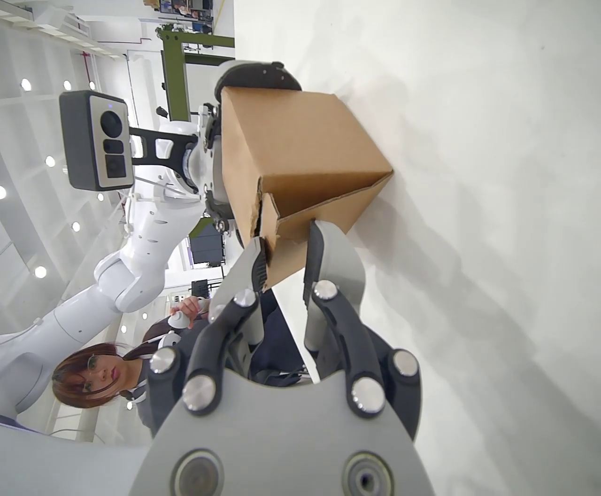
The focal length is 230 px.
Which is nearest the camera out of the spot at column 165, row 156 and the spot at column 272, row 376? the spot at column 165, row 156
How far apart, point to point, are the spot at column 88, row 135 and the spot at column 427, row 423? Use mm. 293mm
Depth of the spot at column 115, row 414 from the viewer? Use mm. 3898mm
